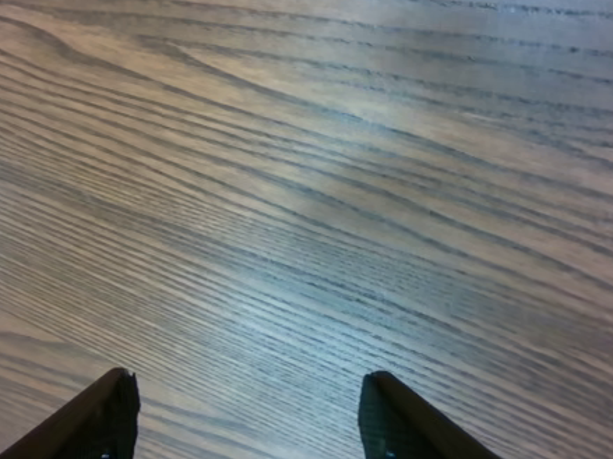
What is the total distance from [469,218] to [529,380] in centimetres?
6.6

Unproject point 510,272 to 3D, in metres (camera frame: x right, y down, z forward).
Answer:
(0.070, 0.015, 0.167)

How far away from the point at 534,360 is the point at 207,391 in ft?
0.463

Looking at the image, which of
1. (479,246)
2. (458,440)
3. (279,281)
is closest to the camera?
(458,440)

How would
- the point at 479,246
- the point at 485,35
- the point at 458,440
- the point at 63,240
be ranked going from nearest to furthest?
the point at 458,440, the point at 485,35, the point at 479,246, the point at 63,240

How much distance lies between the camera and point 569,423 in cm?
18.0

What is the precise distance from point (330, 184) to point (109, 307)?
5.10 inches

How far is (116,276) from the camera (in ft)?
0.690

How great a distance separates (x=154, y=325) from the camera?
21.4cm

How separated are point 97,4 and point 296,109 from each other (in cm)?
9.2

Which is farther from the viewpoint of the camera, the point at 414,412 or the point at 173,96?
the point at 173,96

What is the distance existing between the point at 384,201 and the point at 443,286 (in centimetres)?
3.8

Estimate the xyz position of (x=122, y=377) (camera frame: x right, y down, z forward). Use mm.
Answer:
(-35, 28, 83)

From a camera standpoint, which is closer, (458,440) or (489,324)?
(458,440)

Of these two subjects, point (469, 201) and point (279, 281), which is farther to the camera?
point (279, 281)

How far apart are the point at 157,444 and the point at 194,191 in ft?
0.487

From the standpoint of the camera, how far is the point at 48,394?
0.251 metres

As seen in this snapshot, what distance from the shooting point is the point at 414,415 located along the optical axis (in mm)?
74

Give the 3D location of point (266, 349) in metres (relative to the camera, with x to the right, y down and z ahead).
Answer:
(-0.019, 0.054, 0.202)

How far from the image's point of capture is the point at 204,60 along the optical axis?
0.551ft

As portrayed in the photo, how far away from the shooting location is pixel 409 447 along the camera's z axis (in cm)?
7.2

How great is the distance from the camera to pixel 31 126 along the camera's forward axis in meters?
0.195

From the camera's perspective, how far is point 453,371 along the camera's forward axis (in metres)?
0.184
